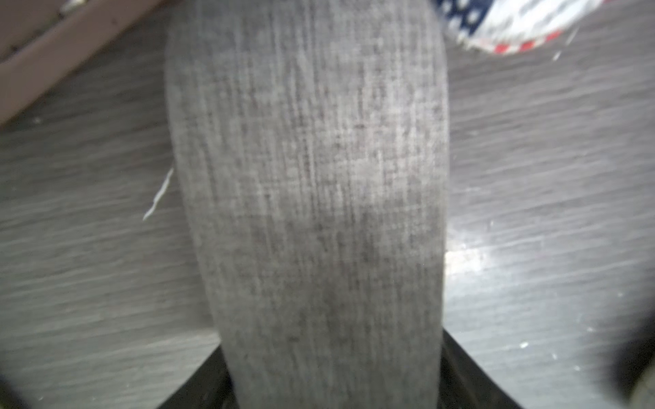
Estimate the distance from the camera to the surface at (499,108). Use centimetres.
6.9 cm
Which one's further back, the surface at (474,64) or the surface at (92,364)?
the surface at (92,364)
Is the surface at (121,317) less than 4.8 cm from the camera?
no
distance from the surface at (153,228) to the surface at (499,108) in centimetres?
12.0 cm
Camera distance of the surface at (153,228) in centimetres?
8.1 cm
